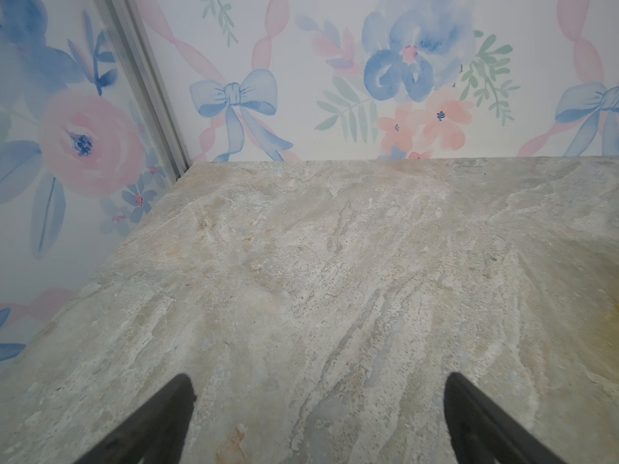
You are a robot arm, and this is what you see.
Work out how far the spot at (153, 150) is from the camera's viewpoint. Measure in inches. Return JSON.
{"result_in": 16.5}
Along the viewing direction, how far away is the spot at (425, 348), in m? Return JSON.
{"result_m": 0.192}
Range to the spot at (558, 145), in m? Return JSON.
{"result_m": 0.406}
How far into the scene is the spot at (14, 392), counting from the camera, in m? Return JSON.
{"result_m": 0.199}
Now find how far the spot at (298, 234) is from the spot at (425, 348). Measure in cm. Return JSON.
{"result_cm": 17.1}
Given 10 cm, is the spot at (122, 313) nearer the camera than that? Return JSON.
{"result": false}
